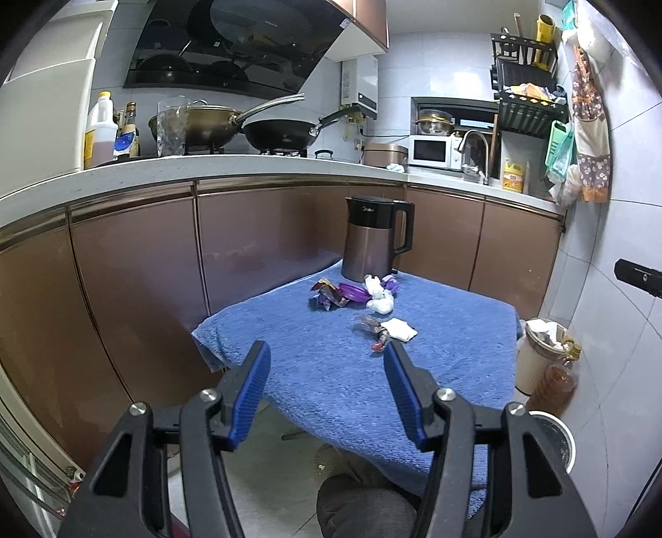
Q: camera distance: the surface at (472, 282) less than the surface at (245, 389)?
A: no
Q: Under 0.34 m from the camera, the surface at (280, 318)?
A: no
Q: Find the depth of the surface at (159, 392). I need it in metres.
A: 0.443 m
